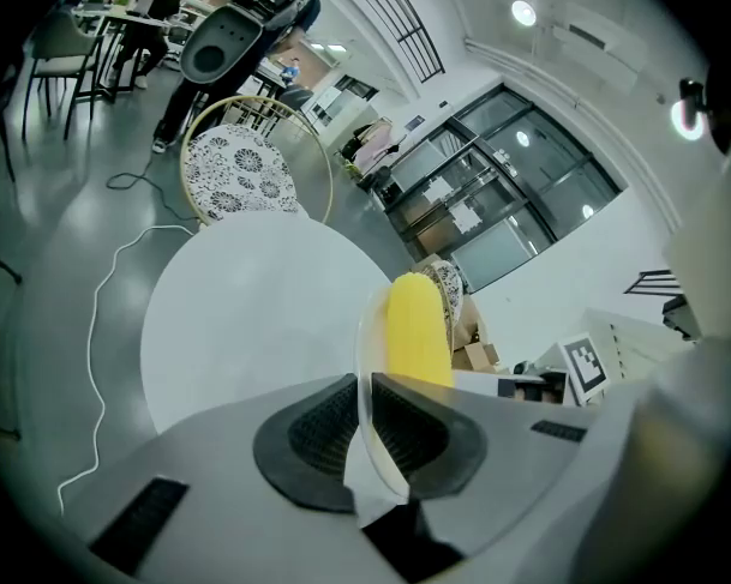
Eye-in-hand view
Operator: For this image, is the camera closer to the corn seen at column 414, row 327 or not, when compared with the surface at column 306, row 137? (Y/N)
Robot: Y
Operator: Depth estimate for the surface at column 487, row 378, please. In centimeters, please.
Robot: about 13.7 centimeters
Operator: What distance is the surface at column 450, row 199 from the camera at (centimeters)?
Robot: about 329.9 centimeters
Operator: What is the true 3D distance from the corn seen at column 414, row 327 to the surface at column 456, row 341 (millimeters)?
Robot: about 2396 millimeters
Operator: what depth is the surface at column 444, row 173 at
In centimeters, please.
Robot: about 331.4 centimeters
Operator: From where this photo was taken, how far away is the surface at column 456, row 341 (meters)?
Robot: about 2.160 meters
